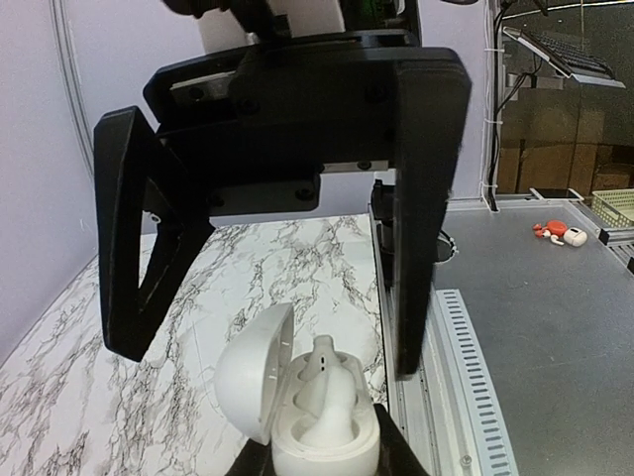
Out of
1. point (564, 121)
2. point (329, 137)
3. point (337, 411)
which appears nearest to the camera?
point (337, 411)

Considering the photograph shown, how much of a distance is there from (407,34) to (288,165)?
0.216ft

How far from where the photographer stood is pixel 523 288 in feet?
1.542

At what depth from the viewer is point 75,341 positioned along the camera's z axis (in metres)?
0.470

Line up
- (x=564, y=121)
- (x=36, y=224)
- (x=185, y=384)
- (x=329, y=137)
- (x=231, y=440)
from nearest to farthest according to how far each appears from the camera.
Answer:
1. (x=329, y=137)
2. (x=231, y=440)
3. (x=185, y=384)
4. (x=36, y=224)
5. (x=564, y=121)

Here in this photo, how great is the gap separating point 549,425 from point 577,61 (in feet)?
2.188

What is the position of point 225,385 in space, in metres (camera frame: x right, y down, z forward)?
(-0.020, 0.028, 0.061)

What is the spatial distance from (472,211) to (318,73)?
0.705 meters

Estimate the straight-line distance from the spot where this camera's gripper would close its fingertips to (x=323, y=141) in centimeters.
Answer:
9.5

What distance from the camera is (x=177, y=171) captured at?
117 mm

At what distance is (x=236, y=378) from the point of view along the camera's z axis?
61mm

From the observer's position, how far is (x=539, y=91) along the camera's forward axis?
6.426ft

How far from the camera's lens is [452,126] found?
0.072m

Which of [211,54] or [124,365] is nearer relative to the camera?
[211,54]

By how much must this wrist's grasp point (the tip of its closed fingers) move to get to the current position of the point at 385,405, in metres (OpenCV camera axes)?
(0.069, 0.126, 0.247)

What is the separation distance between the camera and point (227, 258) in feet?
2.143

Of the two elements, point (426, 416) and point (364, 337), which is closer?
point (426, 416)

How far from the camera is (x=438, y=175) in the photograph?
0.072m

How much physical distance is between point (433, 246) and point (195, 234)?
0.317 feet

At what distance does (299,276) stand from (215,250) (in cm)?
22.5

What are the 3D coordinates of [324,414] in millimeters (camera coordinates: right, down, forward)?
(0, 35, 64)

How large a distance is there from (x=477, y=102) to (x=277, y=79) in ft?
2.287

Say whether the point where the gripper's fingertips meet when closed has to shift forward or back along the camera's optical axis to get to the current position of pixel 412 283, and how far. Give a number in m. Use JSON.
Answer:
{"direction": "back", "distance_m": 0.023}

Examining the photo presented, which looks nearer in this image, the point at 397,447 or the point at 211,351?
the point at 397,447

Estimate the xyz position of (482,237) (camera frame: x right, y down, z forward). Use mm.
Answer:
(316, -14, 611)

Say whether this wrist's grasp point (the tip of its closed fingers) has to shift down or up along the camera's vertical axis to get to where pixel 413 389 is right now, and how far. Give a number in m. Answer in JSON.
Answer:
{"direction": "down", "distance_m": 0.115}

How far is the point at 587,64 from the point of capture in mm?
503
